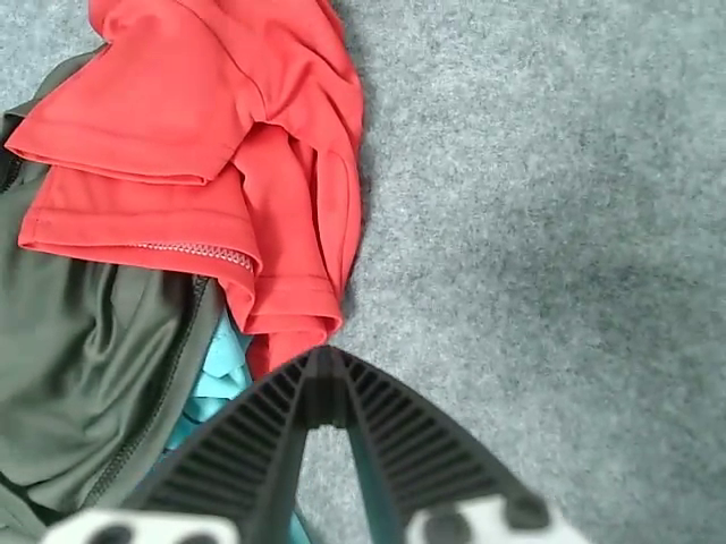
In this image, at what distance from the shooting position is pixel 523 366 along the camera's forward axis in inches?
9.04

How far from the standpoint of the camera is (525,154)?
0.791 feet

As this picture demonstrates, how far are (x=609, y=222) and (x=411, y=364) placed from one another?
0.110 metres

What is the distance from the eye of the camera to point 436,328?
239 millimetres

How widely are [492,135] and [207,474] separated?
20.8cm

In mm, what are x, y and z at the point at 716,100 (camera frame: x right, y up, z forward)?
(159, 77, 228)

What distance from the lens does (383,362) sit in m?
0.241

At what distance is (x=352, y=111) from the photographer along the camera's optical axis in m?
0.241

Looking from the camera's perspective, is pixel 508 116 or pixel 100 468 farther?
pixel 508 116

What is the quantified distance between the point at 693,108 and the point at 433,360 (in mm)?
163

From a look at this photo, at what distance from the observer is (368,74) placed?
261 mm

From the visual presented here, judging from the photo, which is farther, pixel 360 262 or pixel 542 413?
pixel 360 262

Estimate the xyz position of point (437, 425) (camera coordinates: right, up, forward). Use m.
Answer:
(0.014, -0.029, 0.097)

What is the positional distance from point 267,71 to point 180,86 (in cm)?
3.9

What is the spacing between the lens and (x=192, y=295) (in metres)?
0.226

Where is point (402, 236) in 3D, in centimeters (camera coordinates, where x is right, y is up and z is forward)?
(2.0, 1.8, 24.7)

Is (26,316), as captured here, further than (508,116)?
No

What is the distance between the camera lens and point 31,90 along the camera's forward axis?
0.989 ft

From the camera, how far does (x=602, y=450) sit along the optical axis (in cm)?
21.9

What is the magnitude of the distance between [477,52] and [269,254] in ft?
0.467

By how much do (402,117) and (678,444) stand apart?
0.191m
